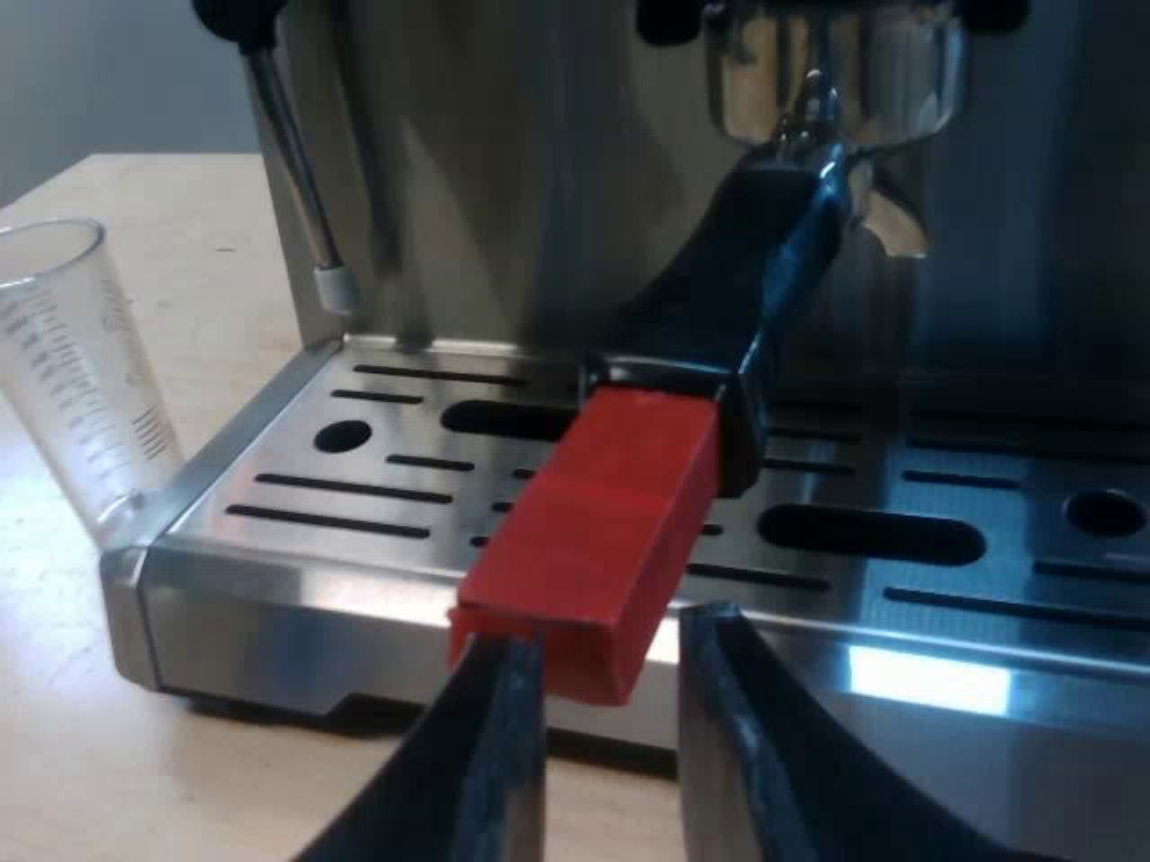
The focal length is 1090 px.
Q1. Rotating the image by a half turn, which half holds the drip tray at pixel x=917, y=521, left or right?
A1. left

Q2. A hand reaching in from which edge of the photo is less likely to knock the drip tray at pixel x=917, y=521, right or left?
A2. left

